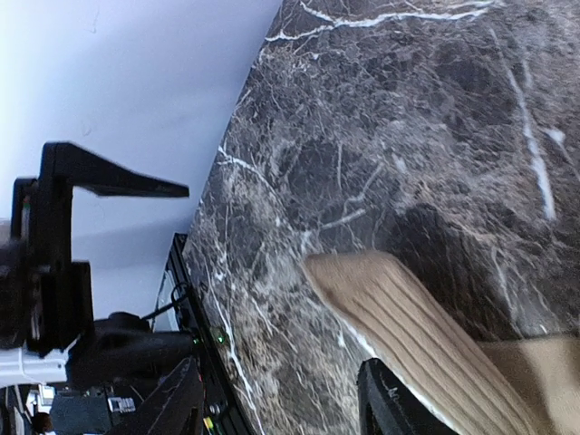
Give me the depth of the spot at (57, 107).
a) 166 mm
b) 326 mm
b
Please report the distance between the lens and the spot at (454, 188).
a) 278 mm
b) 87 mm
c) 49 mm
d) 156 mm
d
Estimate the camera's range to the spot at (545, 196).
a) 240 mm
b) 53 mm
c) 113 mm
c
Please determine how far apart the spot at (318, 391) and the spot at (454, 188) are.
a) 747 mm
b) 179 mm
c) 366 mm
b
